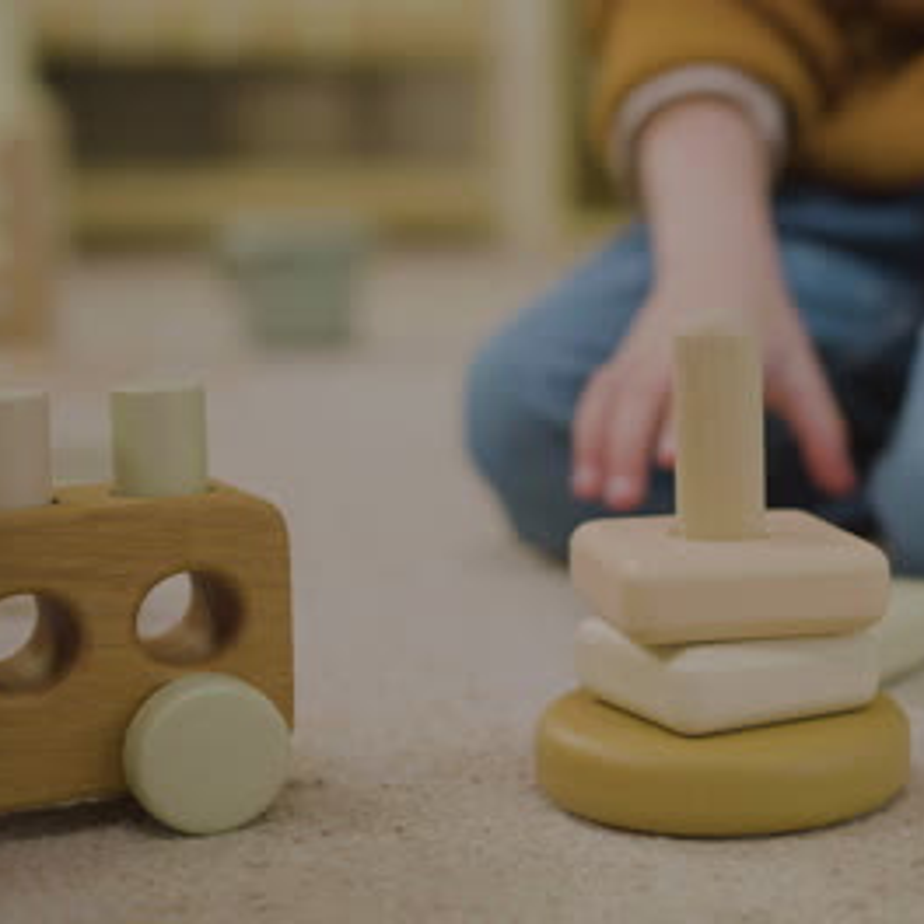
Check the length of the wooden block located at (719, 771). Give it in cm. 10.1
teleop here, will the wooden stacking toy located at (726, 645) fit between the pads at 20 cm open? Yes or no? Yes
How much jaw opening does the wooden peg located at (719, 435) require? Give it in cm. 2.5
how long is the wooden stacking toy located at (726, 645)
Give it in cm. 14.1
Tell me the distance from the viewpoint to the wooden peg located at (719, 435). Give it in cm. 77.2
